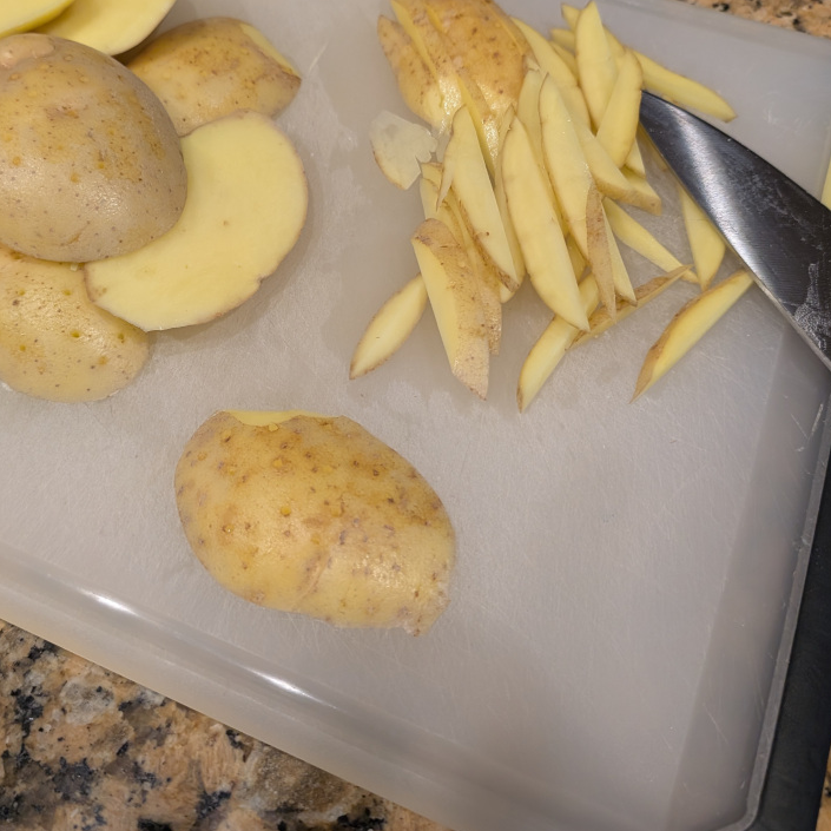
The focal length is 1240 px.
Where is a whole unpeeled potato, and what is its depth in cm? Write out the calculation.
Position in the image: (316, 520)
Edge pixels: (183, 455), (446, 582)
Span in the image = √((446 − 183)² + (582 − 455)²) = 292 px
Real span ≈ 8.6 cm
Depth = focal length × real span / span in the image = 1240 × 8.6 / 292 = 36.5 cm
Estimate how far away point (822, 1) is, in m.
0.536
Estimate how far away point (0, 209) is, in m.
0.391
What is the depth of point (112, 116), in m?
0.398
